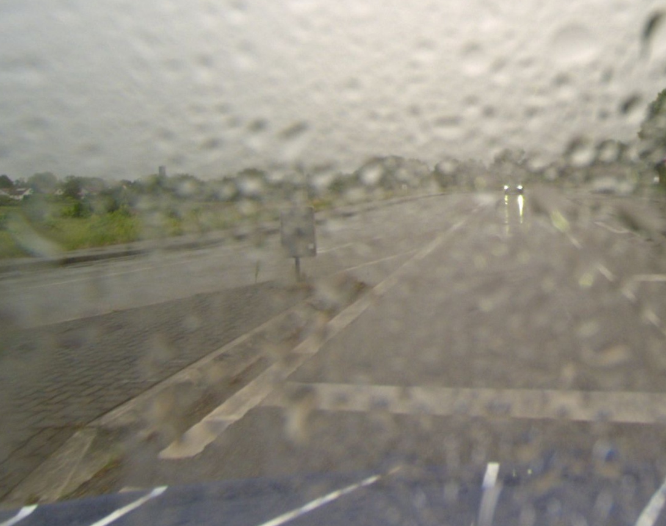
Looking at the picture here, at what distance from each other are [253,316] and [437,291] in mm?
2751

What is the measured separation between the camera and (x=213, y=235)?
71.4 feet

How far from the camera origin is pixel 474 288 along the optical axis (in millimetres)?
8328

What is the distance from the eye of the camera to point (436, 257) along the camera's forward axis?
12.0 metres

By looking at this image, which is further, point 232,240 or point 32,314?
point 232,240

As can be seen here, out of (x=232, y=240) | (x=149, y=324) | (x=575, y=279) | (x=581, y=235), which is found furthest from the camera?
(x=232, y=240)

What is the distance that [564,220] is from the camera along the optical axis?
61.2 ft

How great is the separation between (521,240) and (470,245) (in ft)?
4.76

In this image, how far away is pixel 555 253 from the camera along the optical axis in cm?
1117

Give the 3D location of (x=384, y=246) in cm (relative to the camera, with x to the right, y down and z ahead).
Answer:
(148, -43, 1500)

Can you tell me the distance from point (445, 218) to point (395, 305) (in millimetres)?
16344

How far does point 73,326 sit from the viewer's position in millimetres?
8856

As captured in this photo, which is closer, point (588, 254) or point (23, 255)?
point (588, 254)

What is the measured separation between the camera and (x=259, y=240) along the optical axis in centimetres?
2151

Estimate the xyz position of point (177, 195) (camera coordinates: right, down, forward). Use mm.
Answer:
(-18543, -9114, 80239)

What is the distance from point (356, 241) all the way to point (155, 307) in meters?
8.13

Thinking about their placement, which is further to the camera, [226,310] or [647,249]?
[647,249]

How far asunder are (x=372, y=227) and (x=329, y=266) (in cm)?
964

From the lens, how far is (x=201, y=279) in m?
12.1

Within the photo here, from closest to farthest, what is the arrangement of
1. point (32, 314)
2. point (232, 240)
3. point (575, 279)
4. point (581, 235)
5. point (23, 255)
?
point (575, 279)
point (32, 314)
point (581, 235)
point (23, 255)
point (232, 240)

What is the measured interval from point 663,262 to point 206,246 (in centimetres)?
1427

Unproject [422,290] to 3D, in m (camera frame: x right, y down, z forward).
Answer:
(1.43, 0.43, 8.62)

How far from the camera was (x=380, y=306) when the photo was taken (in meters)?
7.69
